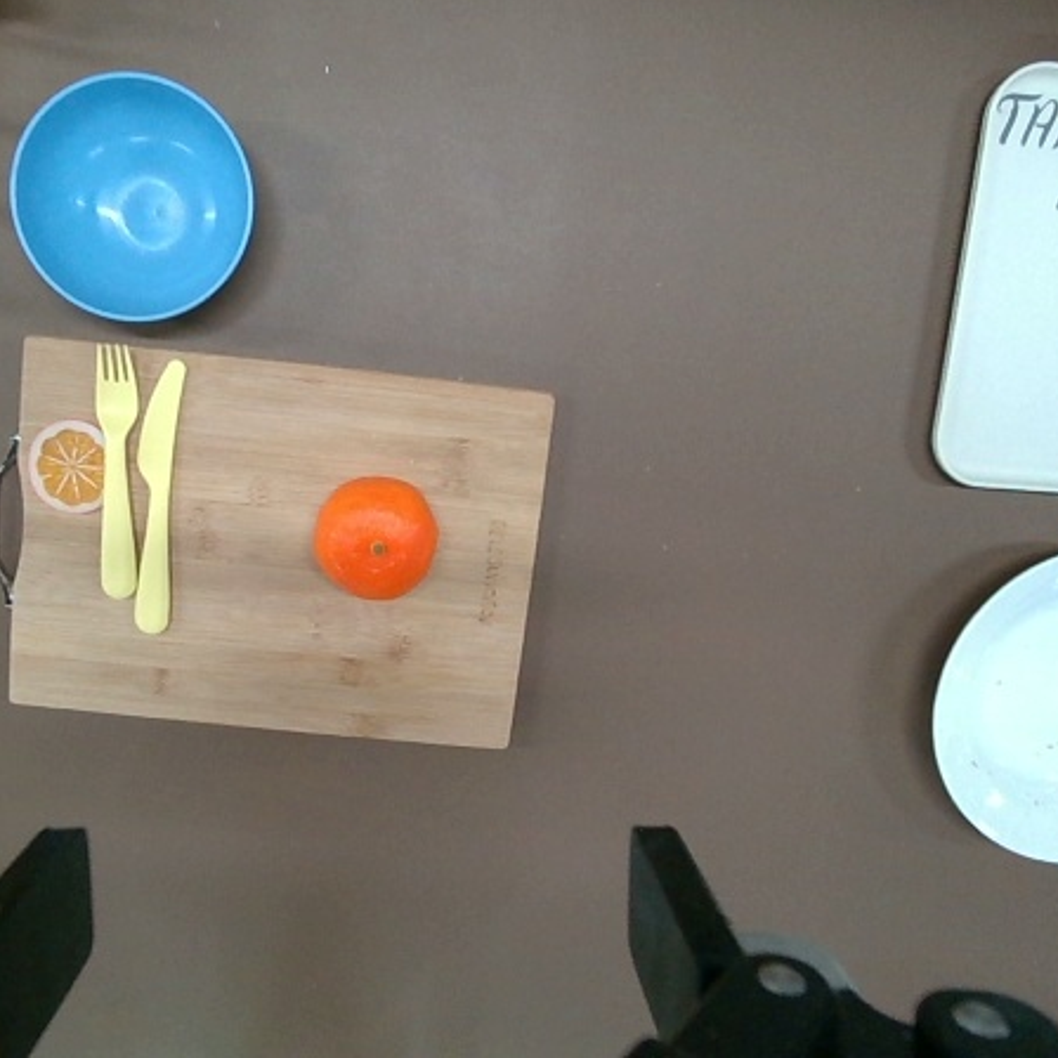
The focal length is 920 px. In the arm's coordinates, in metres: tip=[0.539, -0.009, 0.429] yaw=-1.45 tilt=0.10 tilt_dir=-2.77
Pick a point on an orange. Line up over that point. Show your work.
Orange: pixel (379, 532)
Going straight down, the gripper lands at: (386, 484)
Error right in the picture ≈ -0.005 m
Error up in the picture ≈ -0.025 m
Picture right, in the arm's axes = (cos(yaw), sin(yaw)) = (cos(-1.45), sin(-1.45)) = (0.121, -0.993)
Picture up, in the arm's axes = (-sin(yaw), cos(yaw)) = (0.993, 0.121)
Move = error right × picture right + error up × picture up = -0.005 × (0.121, -0.993) + (-0.025) × (0.993, 0.121) = (-0.025, 0.002) m
Target = tip + move = (0.539, -0.009) + (-0.025, 0.002) = (0.514, -0.007) m
Distance to move = √((-0.025)² + 0.002²) = 0.025 m
Lined up before the move (within 0.02 m)? 0.025 ≥ 0.02, so no
